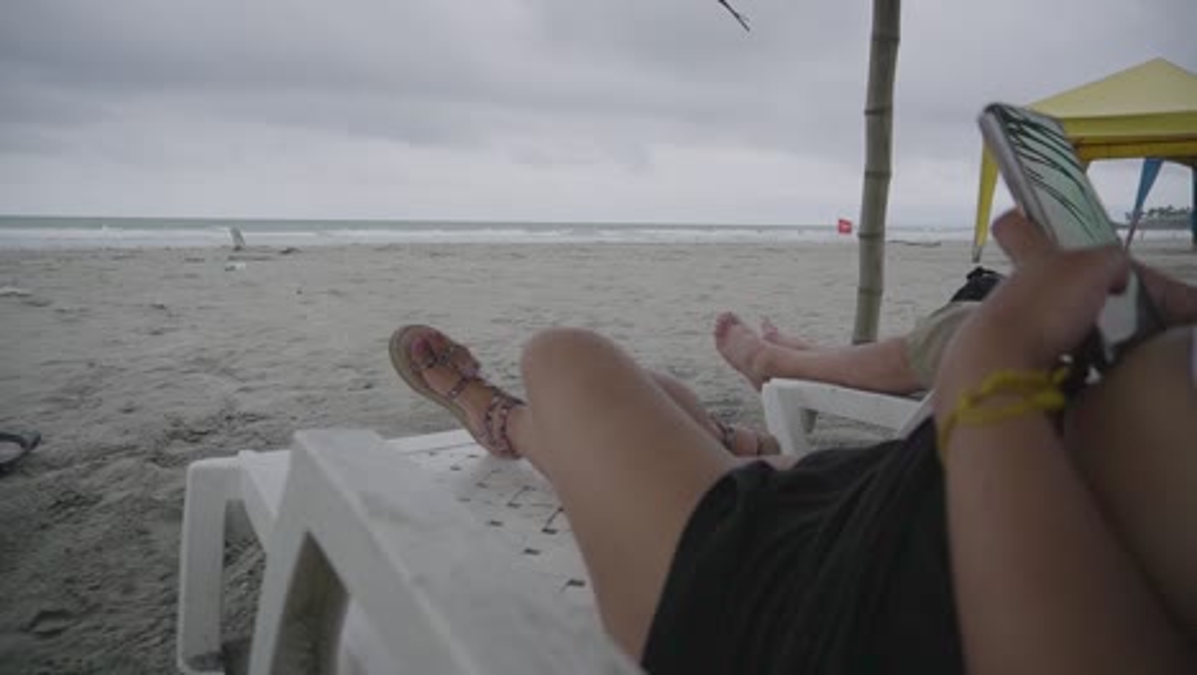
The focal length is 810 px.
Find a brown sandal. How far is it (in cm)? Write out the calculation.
Location: (451, 397)
Edges: (395, 333), (517, 453)
Span in pixels = √((517 - 395)² + (453 - 333)²) = 171 px
Actual span ≈ 18.8 cm
Depth = focal length × actual span / span in pixels = 810 × 18.8 / 171 = 89.1 cm
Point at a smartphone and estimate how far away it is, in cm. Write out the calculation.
Location: (1067, 216)
Edges: (1001, 103), (1136, 343)
Span in pixels = √((1136 - 1001)² + (343 - 103)²) = 275 px
Actual span ≈ 16.3 cm
Depth = focal length × actual span / span in pixels = 810 × 16.3 / 275 = 48.0 cm
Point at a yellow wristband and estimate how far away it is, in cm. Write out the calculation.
Location: (998, 412)
Edges: (939, 430), (1067, 374)
Span in pixels = √((1067 - 939)² + (430 - 374)²) = 140 px
Actual span ≈ 6.3 cm
Depth = focal length × actual span / span in pixels = 810 × 6.3 / 140 = 36.5 cm
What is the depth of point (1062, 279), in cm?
38.1
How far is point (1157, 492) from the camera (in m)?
0.39
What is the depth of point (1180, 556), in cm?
38.6
